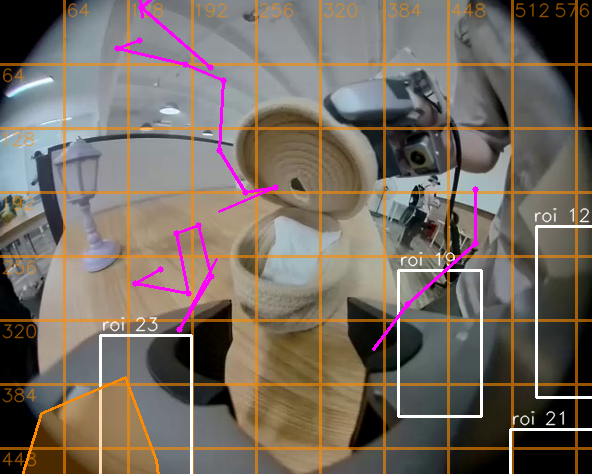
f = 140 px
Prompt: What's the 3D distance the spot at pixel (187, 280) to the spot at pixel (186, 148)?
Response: Approximately 25.1in.

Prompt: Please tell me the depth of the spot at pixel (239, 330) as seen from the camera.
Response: About 4.8in from the camera.

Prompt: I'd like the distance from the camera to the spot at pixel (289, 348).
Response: About 4.6in.

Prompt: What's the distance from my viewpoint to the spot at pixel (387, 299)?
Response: The camera is 7.5in from the spot at pixel (387, 299).

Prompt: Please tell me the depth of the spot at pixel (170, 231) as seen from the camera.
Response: Roughly 9.5in.

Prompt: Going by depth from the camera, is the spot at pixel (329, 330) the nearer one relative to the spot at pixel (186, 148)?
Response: yes

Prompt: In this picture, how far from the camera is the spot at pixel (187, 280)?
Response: Somewhere near 6.2in.

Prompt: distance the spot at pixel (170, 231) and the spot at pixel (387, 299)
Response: I get 17.0in.

